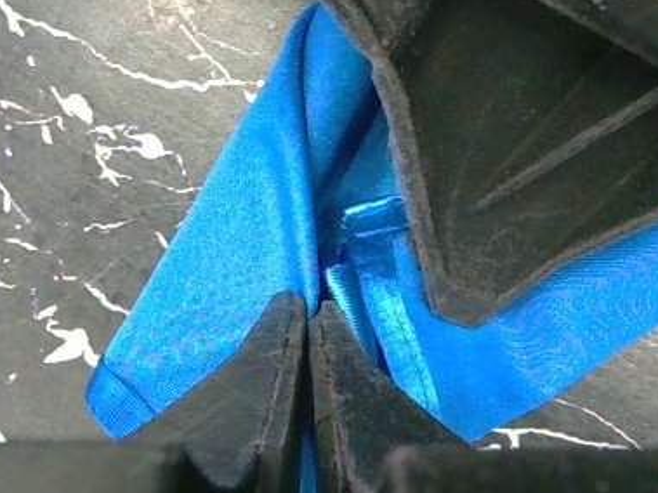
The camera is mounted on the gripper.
Input: Which one's nearer, the spot at (483, 256) or the spot at (594, 125)?
Output: spot at (594, 125)
Input: how far is the spot at (209, 351) from the spot at (514, 6) in real life
I need it in millimeters. A rough figure will do. Leave out the unit.
Output: 88
Input: Give the depth of the spot at (18, 203) relative to the camera. I need it in millimeters. A rough figure will do. Leave out the unit.
Output: 195
Input: Say the depth of the spot at (209, 351). I need it in millimeters. A rough figure will do. Leave out the unit.
Output: 153
Input: Which lies at the greater depth: the spot at (304, 99) or the spot at (462, 155)?
Output: spot at (304, 99)
Input: i need the depth for the spot at (514, 6)
I need it in millimeters. A rough figure will do. Leave out the unit.
Output: 108
